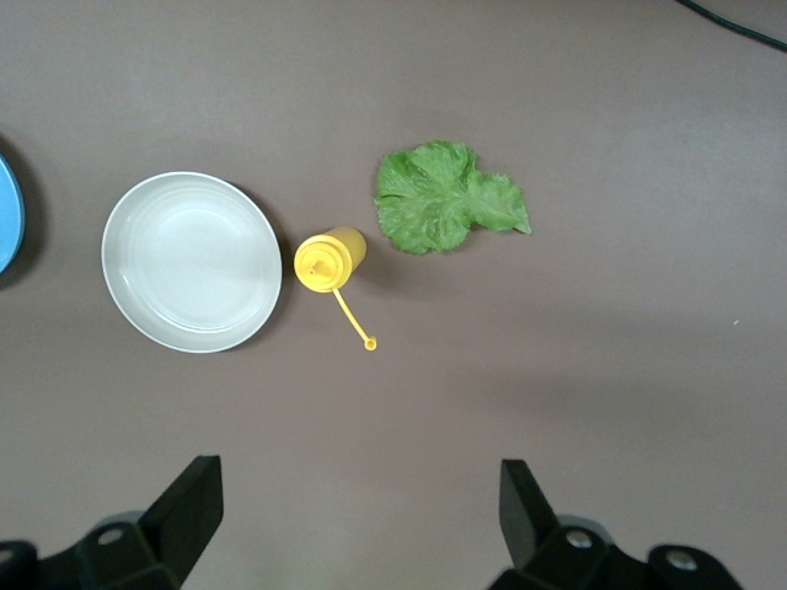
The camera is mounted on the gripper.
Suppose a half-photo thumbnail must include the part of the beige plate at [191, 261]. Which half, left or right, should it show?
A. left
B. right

A

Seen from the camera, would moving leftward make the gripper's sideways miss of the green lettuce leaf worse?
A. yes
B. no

A

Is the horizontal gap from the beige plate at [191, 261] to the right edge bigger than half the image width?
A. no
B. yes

B

